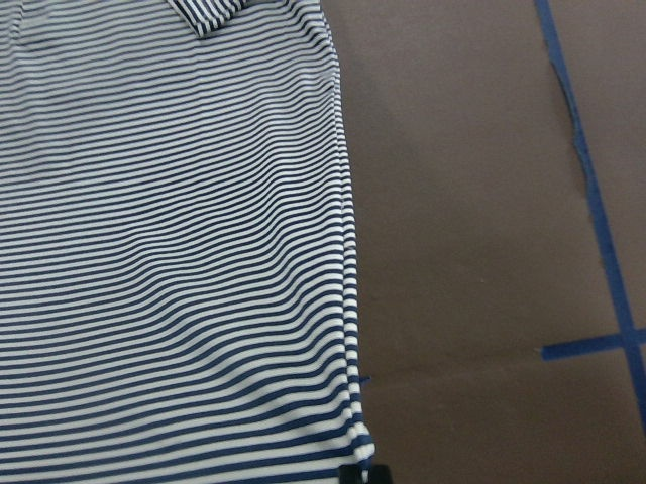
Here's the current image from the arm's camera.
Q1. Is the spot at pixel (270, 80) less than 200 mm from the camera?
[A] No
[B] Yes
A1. A

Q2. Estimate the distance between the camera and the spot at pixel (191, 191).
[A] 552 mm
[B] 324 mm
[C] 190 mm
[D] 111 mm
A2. B

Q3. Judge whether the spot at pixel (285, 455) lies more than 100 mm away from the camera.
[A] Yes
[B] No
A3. A

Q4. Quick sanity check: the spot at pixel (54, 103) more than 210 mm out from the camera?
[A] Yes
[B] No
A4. A

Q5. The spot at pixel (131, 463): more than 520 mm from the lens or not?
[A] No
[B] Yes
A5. A

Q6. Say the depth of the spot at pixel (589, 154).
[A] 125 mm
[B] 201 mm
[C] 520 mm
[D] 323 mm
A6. D

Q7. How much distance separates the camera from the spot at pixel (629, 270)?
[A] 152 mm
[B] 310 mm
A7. B

